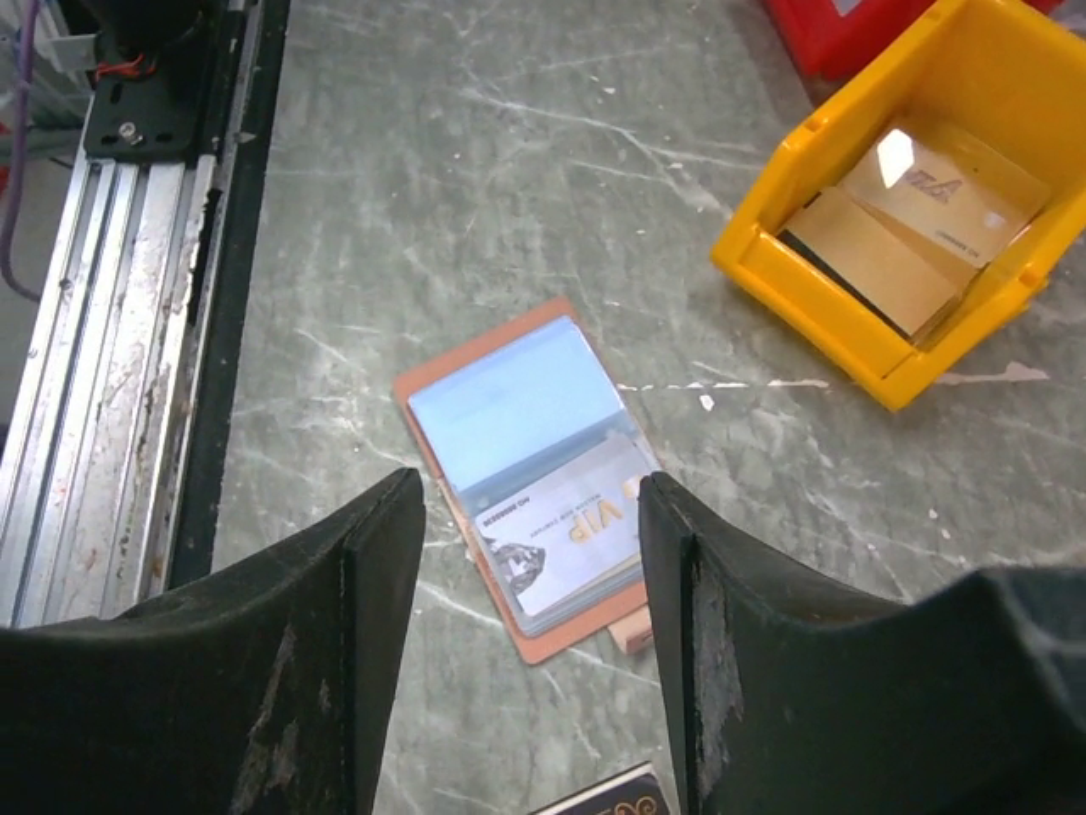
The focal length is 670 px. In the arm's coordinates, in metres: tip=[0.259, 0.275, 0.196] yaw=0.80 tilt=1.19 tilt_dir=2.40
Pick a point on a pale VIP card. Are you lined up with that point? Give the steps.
Pale VIP card: at (564, 533)
Spot straight below the gripper: (568, 549)
Offset right in the image ≈ -0.003 m
Offset up in the image ≈ 0.007 m
Image right, in the arm's axes = (cos(yaw), sin(yaw)) = (cos(0.80), sin(0.80)) = (0.697, 0.717)
Image up, in the arm's axes = (-sin(yaw), cos(yaw)) = (-0.717, 0.697)
Move = offset right × image right + offset up × image up = -0.003 × (0.697, 0.717) + 0.007 × (-0.717, 0.697) = (-0.007, 0.003) m
New position = tip + move = (0.259, 0.275) + (-0.007, 0.003) = (0.252, 0.278) m
Distance to move = √((-0.007)² + 0.003²) = 0.008 m
Lined up (within 0.02 m)? 0.008 < 0.02, so yes
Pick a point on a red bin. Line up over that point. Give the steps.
Red bin: at (832, 34)
Spot straight below the gripper: (568, 549)
Offset right in the image ≈ 0.144 m
Offset up in the image ≈ 0.271 m
Image right, in the arm's axes = (cos(yaw), sin(yaw)) = (cos(0.80), sin(0.80)) = (0.697, 0.717)
Image up, in the arm's axes = (-sin(yaw), cos(yaw)) = (-0.717, 0.697)
Move = offset right × image right + offset up × image up = 0.144 × (0.697, 0.717) + 0.271 × (-0.717, 0.697) = (-0.094, 0.292) m
New position = tip + move = (0.259, 0.275) + (-0.094, 0.292) = (0.165, 0.567) m
Distance to move = √((-0.094)² + 0.292²) = 0.307 m
Lined up before the move (within 0.02 m)? 0.307 ≥ 0.02, so no
